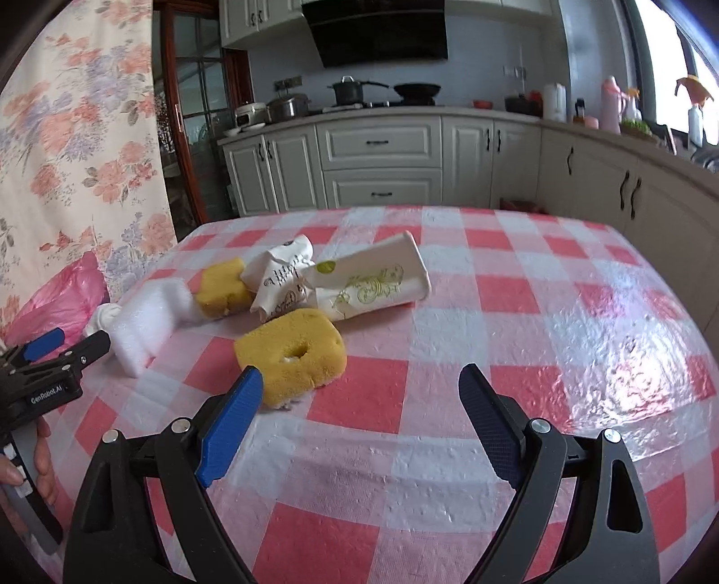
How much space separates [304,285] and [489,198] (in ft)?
5.119

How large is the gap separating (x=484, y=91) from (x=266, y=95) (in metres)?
1.730

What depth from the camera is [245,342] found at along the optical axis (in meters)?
0.171

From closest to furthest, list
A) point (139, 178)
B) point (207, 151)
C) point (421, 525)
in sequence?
point (421, 525) < point (139, 178) < point (207, 151)

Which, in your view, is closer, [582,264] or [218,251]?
[582,264]

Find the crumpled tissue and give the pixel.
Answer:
(104,317)

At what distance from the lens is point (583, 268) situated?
0.815ft

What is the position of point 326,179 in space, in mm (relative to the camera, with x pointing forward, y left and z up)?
(1625, 218, 737)

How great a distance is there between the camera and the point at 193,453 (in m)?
0.060

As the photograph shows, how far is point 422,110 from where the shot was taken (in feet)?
4.012

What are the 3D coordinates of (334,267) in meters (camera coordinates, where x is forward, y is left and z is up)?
(0.205, 0.020, 0.022)

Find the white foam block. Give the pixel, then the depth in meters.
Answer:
[148, 319], 0.206 meters

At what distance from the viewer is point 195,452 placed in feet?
0.204

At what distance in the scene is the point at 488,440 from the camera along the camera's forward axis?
79 mm

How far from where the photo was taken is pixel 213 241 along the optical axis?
0.410m

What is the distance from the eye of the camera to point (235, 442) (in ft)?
0.263

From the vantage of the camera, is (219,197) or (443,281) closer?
(443,281)

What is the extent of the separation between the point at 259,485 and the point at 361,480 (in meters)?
0.058

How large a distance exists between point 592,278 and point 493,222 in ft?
0.536
